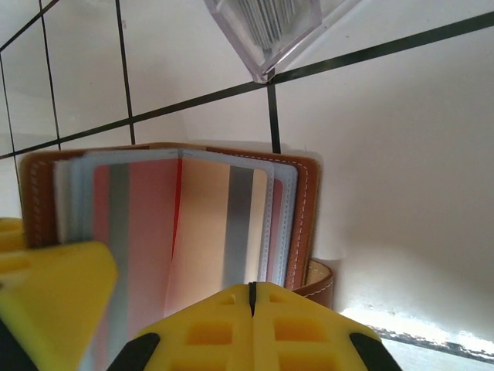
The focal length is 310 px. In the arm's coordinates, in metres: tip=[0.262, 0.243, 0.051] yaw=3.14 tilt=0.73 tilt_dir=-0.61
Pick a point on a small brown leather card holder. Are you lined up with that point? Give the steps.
Small brown leather card holder: pixel (301, 209)
Where the gripper would land if lowered vertically: (305, 268)
Error right in the picture ≈ -0.002 m
Error up in the picture ≈ 0.024 m
Picture right, in the arm's axes = (cos(yaw), sin(yaw)) = (cos(3.14), sin(3.14)) = (-1.000, 0.002)
Picture up, in the arm's axes = (-sin(yaw), cos(yaw)) = (-0.002, -1.000)
Move = error right · picture right + error up · picture up = -0.002 · (-1.000, 0.002) + 0.024 · (-0.002, -1.000) = (0.002, -0.024) m
Target = tip + move = (0.262, 0.243) + (0.002, -0.024) = (0.264, 0.219) m
Length of the move = √(0.002² + (-0.024)²) = 0.024 m
Lined up (within 0.02 m)? 0.024 ≥ 0.02, so no
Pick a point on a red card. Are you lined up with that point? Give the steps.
Red card: pixel (150, 223)
Where the gripper would land if lowered vertically: (305, 268)
Error right in the picture ≈ -0.067 m
Error up in the picture ≈ 0.015 m
Picture right, in the arm's axes = (cos(yaw), sin(yaw)) = (cos(3.14), sin(3.14)) = (-1.000, 0.002)
Picture up, in the arm's axes = (-sin(yaw), cos(yaw)) = (-0.002, -1.000)
Move = error right · picture right + error up · picture up = -0.067 · (-1.000, 0.002) + 0.015 · (-0.002, -1.000) = (0.067, -0.015) m
Target = tip + move = (0.262, 0.243) + (0.067, -0.015) = (0.329, 0.228) m
Length of the move = √(0.067² + (-0.015)²) = 0.069 m
Lined up (within 0.02 m)? 0.069 ≥ 0.02, so no
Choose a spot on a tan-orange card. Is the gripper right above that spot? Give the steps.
Tan-orange card: pixel (202, 223)
Where the gripper would land if lowered vertically: (305, 268)
Error right in the picture ≈ -0.053 m
Error up in the picture ≈ 0.013 m
Picture right, in the arm's axes = (cos(yaw), sin(yaw)) = (cos(3.14), sin(3.14)) = (-1.000, 0.002)
Picture up, in the arm's axes = (-sin(yaw), cos(yaw)) = (-0.002, -1.000)
Move = error right · picture right + error up · picture up = -0.053 · (-1.000, 0.002) + 0.013 · (-0.002, -1.000) = (0.053, -0.013) m
Target = tip + move = (0.262, 0.243) + (0.053, -0.013) = (0.315, 0.230) m
Length of the move = √(0.053² + (-0.013)²) = 0.055 m
Lined up (within 0.02 m)? 0.055 ≥ 0.02, so no
